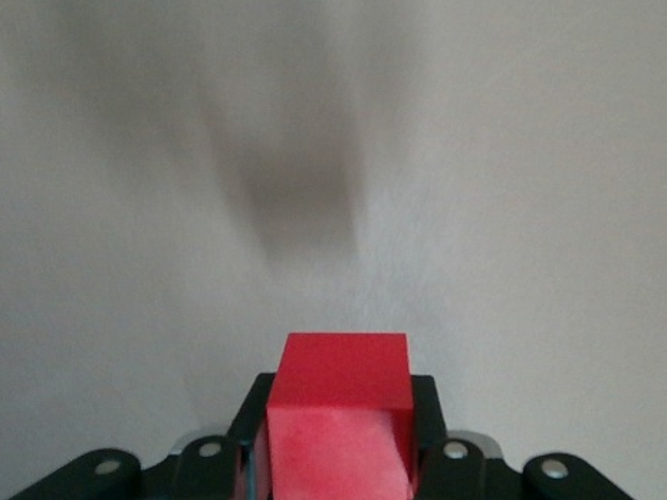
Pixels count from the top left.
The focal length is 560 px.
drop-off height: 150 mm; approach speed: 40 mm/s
Input: Is the point at (483, 279) further back in the scene than the point at (214, 487)?
Output: Yes
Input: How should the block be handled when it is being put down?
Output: Keep it level, lower it until it rests flat on the surface, then open the fingers gently.
Input: Of the point at (92, 124) and the point at (260, 497), is the latter farther from the camera?
Output: No
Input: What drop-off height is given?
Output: 150 mm
Input: Say which is nearer to the lens: the red cube at (342, 423) or the point at (210, 308).
Output: The red cube at (342, 423)
Input: What's the camera depth reading for the point at (65, 434) in inches?
Output: About 9.6 in
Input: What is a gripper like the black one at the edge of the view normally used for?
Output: It is used to grasp, hold and release objects.
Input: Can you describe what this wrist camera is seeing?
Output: A red block sits at the bottom of the view, between the black fingers of a gripper. Behind it is a plain, pale grey surface with a soft, dark shadow across its upper part. Nothing else is visible on that surface.
